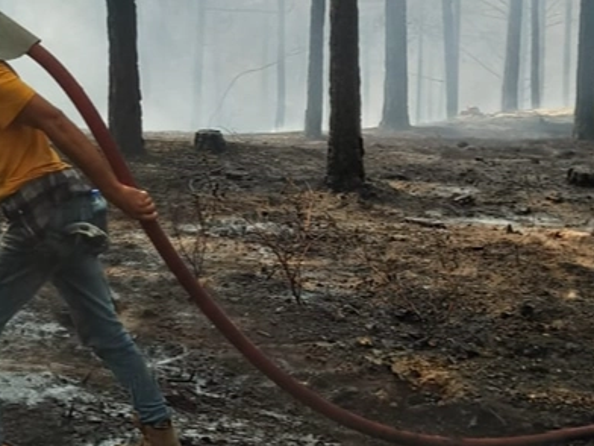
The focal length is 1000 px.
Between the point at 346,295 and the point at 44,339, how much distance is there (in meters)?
2.25

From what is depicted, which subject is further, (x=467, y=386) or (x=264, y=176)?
(x=264, y=176)

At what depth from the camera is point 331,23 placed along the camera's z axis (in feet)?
34.3

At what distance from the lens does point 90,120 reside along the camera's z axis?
3948 mm

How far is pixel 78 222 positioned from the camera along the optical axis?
152 inches

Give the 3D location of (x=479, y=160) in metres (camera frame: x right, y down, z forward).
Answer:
(2.56, -0.88, 13.94)

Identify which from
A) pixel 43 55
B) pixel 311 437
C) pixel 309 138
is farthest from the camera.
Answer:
pixel 309 138

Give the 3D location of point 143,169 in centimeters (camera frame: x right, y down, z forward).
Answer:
(-166, -58, 1082)

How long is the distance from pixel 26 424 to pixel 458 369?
2.55m

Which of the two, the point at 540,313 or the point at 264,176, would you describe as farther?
the point at 264,176

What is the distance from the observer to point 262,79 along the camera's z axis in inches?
1878

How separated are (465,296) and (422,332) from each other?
892 millimetres

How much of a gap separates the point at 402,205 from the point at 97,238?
6645 mm

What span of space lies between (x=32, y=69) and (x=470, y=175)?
33.8 metres

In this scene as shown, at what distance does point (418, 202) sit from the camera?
10.4 metres

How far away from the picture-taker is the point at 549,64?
72233 mm

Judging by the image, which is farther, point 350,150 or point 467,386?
point 350,150

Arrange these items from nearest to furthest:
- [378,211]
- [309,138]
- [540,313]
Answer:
1. [540,313]
2. [378,211]
3. [309,138]

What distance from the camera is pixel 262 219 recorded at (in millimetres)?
9177

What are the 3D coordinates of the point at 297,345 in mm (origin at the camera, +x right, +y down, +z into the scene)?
(6, 756, 6164)

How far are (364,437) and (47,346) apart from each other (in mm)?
1979

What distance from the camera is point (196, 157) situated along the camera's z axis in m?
11.9

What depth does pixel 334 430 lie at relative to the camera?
5011 mm
